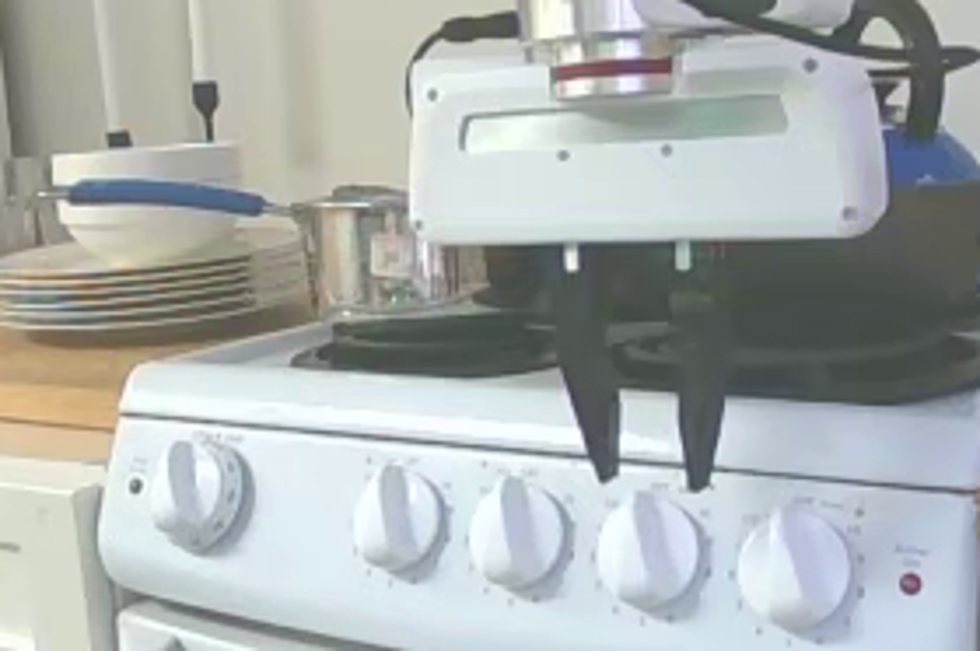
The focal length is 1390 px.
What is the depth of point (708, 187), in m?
0.527
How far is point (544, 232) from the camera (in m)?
0.563
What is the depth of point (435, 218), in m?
0.586
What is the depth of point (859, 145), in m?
0.498
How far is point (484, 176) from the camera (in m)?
0.573
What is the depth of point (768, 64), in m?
0.506
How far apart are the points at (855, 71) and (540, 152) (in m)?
0.129
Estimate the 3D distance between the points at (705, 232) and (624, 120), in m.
0.055
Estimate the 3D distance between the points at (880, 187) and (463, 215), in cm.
17.2
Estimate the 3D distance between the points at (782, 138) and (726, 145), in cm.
2.2
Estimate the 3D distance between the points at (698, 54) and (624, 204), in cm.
6.8
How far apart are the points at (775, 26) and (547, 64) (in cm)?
10.1
